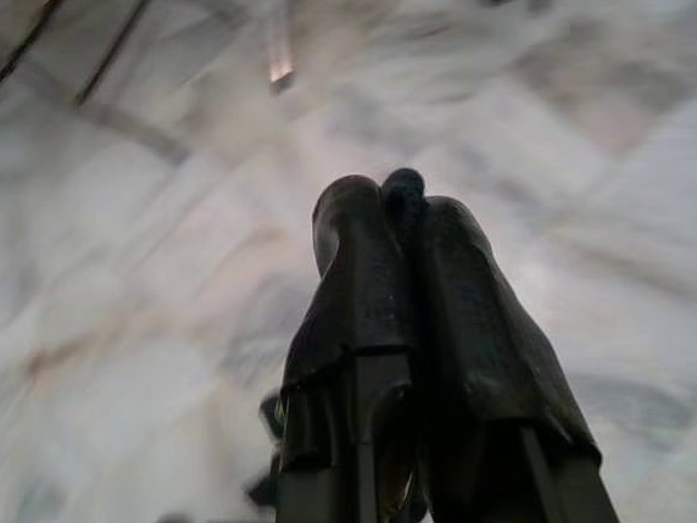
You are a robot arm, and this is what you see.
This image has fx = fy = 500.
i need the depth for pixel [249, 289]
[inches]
35.1 in
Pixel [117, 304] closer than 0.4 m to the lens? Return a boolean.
False
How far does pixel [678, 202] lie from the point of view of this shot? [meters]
0.842 m
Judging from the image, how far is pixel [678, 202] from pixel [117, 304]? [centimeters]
102.0 cm
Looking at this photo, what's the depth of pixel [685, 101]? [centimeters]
92.4 cm
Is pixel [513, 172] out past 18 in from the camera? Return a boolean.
True
